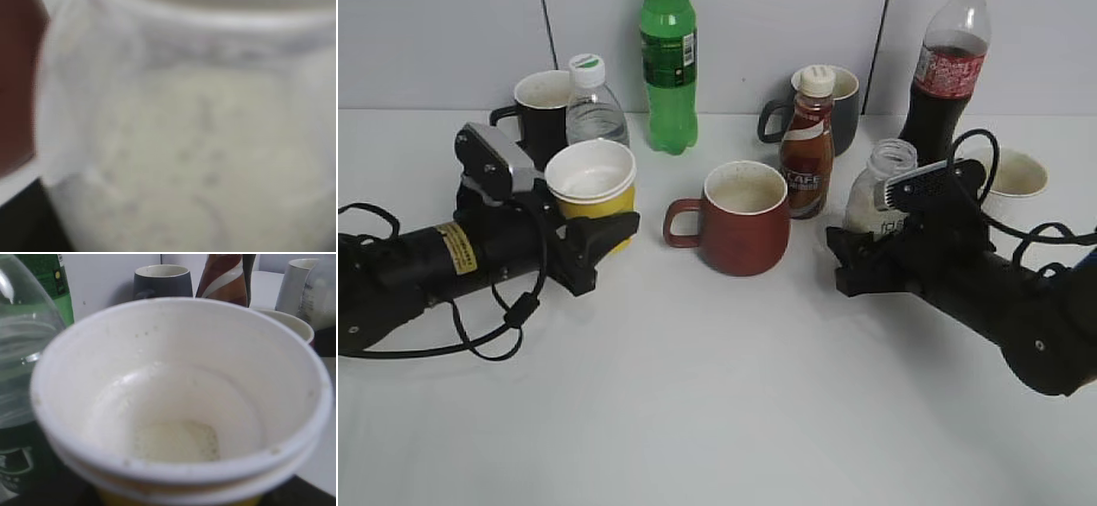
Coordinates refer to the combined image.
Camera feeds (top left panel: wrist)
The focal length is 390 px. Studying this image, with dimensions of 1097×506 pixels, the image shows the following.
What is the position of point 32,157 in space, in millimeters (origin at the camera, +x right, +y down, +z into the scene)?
(-54, 12, 164)

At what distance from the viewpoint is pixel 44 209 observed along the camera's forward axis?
0.290 feet

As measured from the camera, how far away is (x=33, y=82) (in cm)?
14.5

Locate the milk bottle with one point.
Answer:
[221,156]

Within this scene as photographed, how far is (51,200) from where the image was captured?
93 millimetres

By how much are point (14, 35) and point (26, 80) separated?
17mm

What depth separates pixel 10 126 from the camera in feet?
0.468

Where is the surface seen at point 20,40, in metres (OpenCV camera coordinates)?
(-0.048, -0.028, 0.132)

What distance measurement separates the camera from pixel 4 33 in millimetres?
125

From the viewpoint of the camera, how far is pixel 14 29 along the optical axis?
12.8 centimetres

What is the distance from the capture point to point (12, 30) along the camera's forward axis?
128mm

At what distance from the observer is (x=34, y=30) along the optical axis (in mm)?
139
